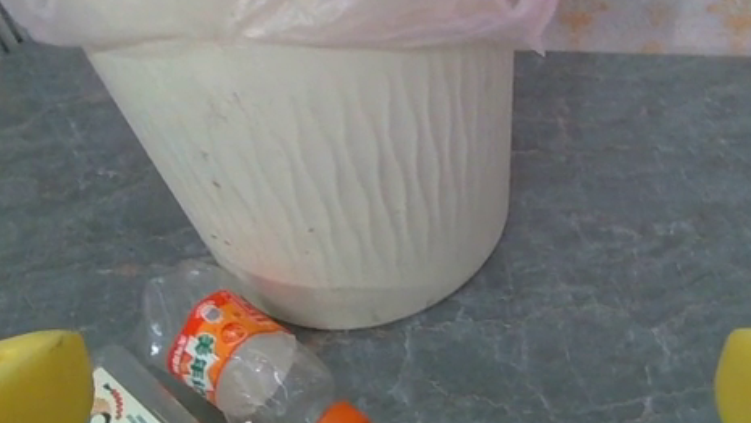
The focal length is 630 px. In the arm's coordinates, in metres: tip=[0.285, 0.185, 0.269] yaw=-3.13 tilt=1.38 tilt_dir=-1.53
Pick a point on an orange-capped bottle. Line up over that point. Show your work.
Orange-capped bottle: pixel (273, 389)
Going straight down, the gripper lands: below the image
Error right in the image ≈ -0.099 m
Error up in the image ≈ 0.119 m
Image right, in the arm's axes = (cos(yaw), sin(yaw)) = (cos(-3.13), sin(-3.13)) = (-1.000, -0.012)
Image up, in the arm's axes = (-sin(yaw), cos(yaw)) = (0.012, -1.000)
Move = error right × image right + error up × image up = -0.099 × (-1.000, -0.012) + 0.119 × (0.012, -1.000) = (0.100, -0.118) m
Target = tip + move = (0.285, 0.185) + (0.100, -0.118) = (0.385, 0.067) m
Length of the move = √(0.100² + (-0.118)²) = 0.155 m
Lined up before the move (within 0.02 m)? 0.155 ≥ 0.02, so no
